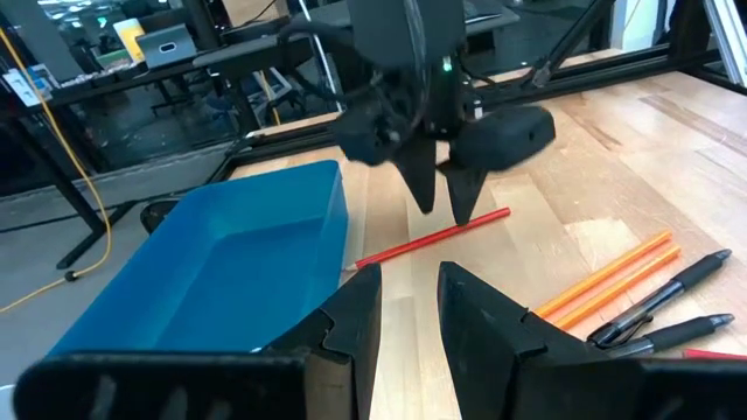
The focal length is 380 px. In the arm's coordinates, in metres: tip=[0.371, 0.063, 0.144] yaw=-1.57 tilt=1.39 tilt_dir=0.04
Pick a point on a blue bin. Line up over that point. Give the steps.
Blue bin: at (223, 263)
Where the gripper would land: below the picture
Error right in the picture ≈ -0.219 m
Error up in the picture ≈ 0.245 m
Picture right, in the arm's axes = (cos(yaw), sin(yaw)) = (cos(-1.57), sin(-1.57)) = (0.001, -1.000)
Picture up, in the arm's axes = (-sin(yaw), cos(yaw)) = (1.000, 0.001)
Move = error right × picture right + error up × picture up = -0.219 × (0.001, -1.000) + 0.245 × (1.000, 0.001) = (0.245, 0.219) m
New position = tip + move = (0.371, 0.063) + (0.245, 0.219) = (0.616, 0.282) m
Length of the move = √(0.245² + 0.219²) = 0.329 m
Lined up already (within 0.02 m)? 0.329 ≥ 0.02, so no
